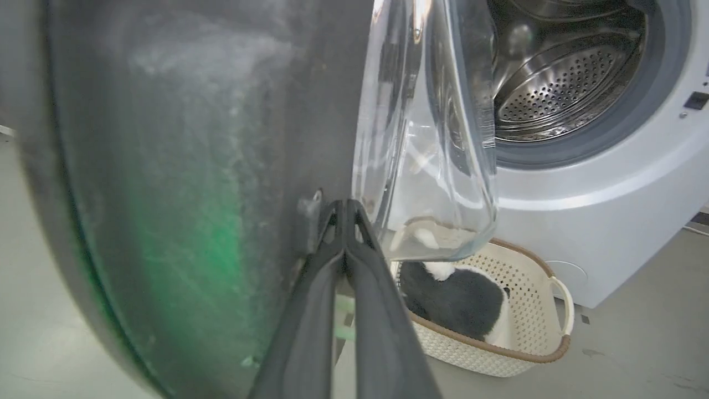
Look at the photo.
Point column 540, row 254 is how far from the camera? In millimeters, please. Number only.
544
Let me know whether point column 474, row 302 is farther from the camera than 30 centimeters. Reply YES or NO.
YES
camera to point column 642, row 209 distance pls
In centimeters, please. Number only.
41.8
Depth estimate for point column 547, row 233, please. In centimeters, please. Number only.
51.2
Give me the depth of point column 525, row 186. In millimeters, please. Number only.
496
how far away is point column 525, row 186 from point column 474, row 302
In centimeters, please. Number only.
23.3
